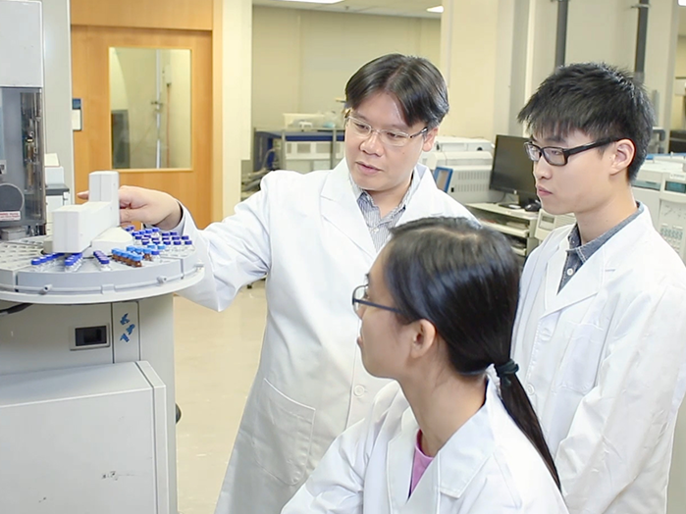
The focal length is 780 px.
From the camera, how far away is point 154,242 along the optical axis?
4.27 ft

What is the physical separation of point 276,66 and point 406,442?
7.53 meters

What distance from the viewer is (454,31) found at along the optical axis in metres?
5.15

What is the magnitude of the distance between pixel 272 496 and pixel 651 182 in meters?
2.02

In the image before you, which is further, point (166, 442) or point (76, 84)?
point (76, 84)

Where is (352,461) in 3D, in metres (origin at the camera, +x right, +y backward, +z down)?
(0.01, -1.07, 0.28)

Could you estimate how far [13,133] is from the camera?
1377 mm

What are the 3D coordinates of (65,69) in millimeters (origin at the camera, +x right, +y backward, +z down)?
(-1118, -3127, -756)

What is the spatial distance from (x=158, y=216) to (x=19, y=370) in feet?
1.22

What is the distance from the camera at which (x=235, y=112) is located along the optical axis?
18.9ft

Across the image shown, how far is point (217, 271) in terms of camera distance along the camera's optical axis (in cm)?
147

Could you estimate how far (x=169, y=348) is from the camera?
143cm

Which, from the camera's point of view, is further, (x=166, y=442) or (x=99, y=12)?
(x=99, y=12)

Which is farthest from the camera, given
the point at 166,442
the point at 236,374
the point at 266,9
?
the point at 266,9

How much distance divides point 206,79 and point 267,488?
471 cm

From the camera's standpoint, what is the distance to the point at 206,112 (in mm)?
5840

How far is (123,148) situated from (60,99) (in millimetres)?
2698

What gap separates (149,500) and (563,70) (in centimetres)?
103

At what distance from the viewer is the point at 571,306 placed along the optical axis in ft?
4.59

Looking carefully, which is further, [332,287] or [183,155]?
[183,155]

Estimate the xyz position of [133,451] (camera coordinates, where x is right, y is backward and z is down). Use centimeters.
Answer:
(-33, -124, 31)

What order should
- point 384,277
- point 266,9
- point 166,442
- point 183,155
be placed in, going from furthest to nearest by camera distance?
point 266,9, point 183,155, point 166,442, point 384,277

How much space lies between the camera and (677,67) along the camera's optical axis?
10389 millimetres
